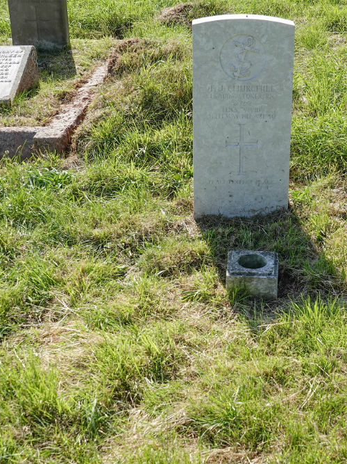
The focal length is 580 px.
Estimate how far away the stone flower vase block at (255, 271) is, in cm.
320.7
